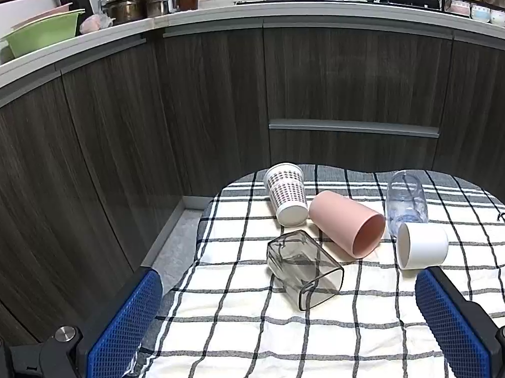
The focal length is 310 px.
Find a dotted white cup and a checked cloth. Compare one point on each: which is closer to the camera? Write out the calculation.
Dotted white cup: pixel (287, 193), depth: about 50.3 cm
Checked cloth: pixel (292, 368), depth: about 30.3 cm
Comparison: 30.3 < 50.3
Closer to the camera: checked cloth
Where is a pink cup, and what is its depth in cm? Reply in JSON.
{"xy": [346, 223], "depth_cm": 43.1}
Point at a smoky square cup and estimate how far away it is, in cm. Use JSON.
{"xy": [305, 270], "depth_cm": 39.3}
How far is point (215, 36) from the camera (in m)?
0.893
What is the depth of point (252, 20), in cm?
85.6
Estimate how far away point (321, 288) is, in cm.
40.3
